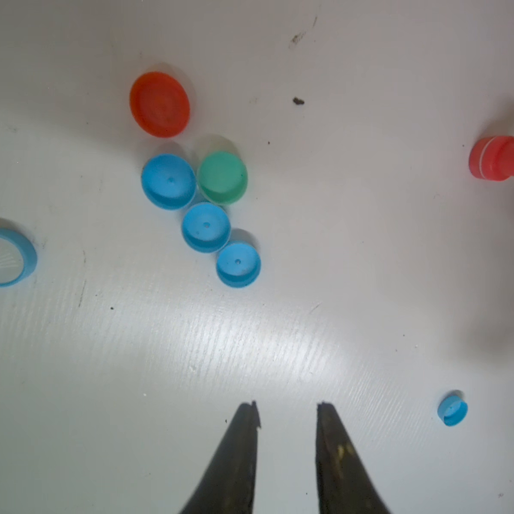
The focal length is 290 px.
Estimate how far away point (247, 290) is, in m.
0.180
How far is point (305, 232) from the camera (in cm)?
17.9
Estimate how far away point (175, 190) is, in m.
0.151
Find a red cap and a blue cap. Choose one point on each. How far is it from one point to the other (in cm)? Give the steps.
Red cap: at (158, 99), depth ~ 13.8 cm
Blue cap: at (169, 180), depth ~ 14.9 cm
Difference in the image plane ~ 3.4 cm
Depth difference = 14.9 - 13.8 = 1.1 cm
Straight-line distance = sqrt(difference in the image plane**2 + depth difference**2) = sqrt(3.4**2 + 1.1**2) = 3.6 cm
